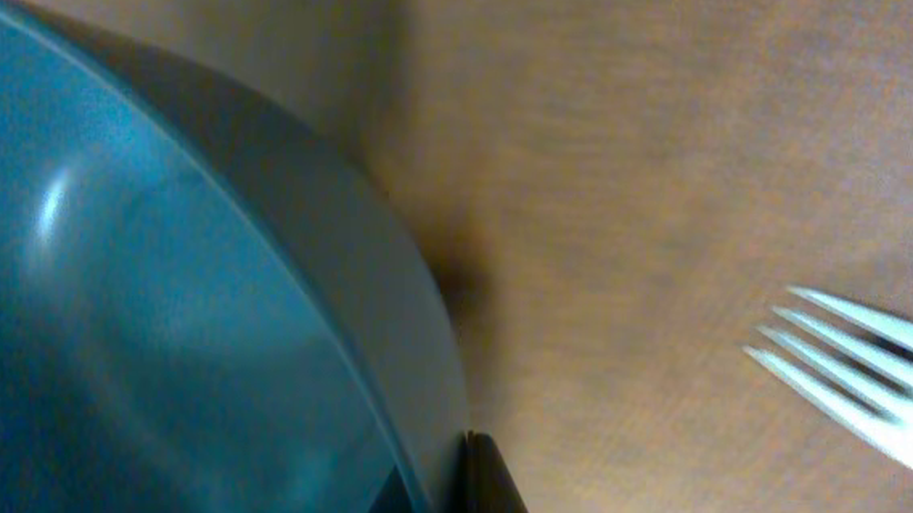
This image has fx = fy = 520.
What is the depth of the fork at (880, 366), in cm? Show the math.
Actual size ≈ 2.4 cm
Edge pixels: (845, 425), (907, 322)
Size in pixels = √((907 - 845)² + (425 - 322)²) = 120 px
Depth = focal length · actual size / size in pixels = 520 · 2.4 / 120 = 10.4 cm
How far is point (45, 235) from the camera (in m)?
0.129
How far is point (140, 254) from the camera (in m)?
0.134
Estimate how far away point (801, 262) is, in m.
0.104
